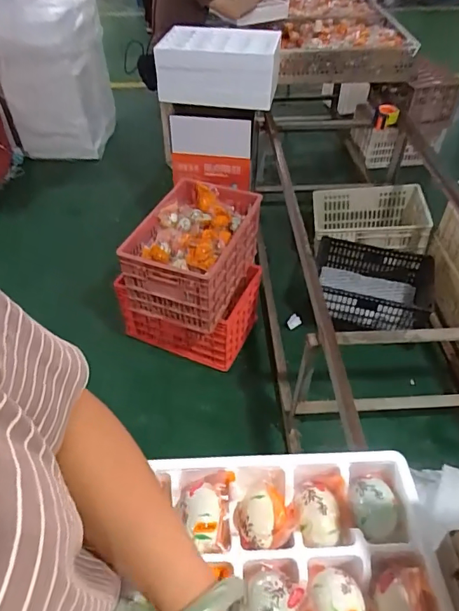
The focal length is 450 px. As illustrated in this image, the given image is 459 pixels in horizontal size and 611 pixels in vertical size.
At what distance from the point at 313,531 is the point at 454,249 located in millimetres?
1555

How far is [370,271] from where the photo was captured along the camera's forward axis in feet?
6.35

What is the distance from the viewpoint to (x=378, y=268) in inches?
75.72

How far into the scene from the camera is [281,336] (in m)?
1.86

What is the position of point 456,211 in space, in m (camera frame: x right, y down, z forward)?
(0.831, -0.343, 1.634)

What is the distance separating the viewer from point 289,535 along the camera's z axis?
1.341 feet

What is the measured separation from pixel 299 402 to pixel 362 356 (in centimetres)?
46.4

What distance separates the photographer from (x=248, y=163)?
5.826 ft

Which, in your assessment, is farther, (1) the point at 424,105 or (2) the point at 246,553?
(1) the point at 424,105

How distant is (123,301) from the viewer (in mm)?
1606

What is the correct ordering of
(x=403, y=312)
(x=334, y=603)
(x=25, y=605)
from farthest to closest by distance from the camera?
(x=403, y=312)
(x=334, y=603)
(x=25, y=605)

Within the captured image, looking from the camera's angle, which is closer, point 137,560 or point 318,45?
point 137,560

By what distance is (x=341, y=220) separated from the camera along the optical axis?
2.18m

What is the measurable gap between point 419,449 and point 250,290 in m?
0.85

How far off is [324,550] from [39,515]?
289mm

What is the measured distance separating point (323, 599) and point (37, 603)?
0.896ft

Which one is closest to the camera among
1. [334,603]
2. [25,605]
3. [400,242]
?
[25,605]

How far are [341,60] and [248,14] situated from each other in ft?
1.54

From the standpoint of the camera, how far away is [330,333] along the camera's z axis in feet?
3.79

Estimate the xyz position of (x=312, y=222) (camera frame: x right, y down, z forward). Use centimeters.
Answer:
(41.0, -41.0, 220.8)

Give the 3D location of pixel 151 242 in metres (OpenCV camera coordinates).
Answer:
(-0.252, -0.203, 1.449)

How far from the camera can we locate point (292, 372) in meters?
1.64

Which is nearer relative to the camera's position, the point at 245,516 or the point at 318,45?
the point at 245,516
